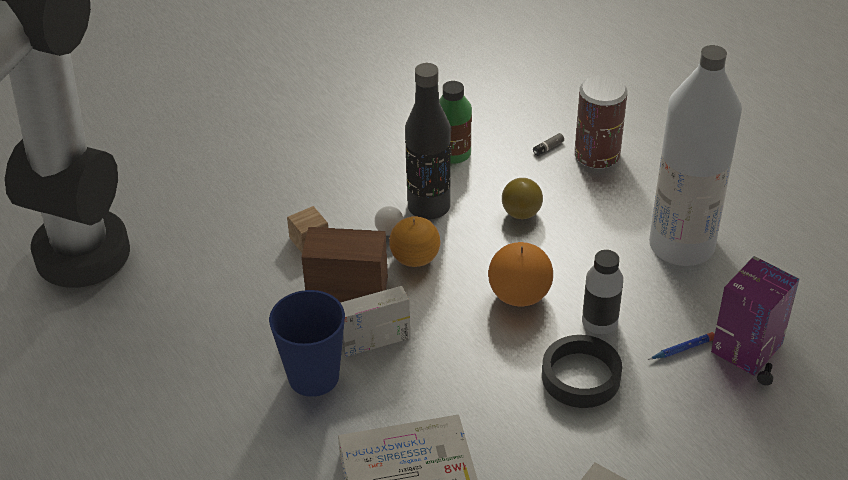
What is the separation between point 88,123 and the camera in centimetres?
196.8

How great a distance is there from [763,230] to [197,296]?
0.761m

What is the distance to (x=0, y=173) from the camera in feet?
6.195

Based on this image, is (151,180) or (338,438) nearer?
(338,438)

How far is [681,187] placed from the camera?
64.73 inches

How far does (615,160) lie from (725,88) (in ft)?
1.071

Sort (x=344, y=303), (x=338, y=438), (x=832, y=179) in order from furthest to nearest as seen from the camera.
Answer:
(x=832, y=179) → (x=344, y=303) → (x=338, y=438)

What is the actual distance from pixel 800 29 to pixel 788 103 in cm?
20.0

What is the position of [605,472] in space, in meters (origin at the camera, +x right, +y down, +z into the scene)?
(0.198, 0.254, 1.438)

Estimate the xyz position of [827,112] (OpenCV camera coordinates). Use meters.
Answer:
(0.601, -0.190, 1.959)

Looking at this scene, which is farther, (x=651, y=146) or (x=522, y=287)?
(x=651, y=146)

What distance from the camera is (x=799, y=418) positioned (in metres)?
1.546

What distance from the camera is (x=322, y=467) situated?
4.942ft

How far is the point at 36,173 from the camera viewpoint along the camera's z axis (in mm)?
1625

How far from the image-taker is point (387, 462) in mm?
1467

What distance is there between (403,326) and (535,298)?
0.170 meters

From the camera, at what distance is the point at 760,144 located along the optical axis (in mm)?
1908
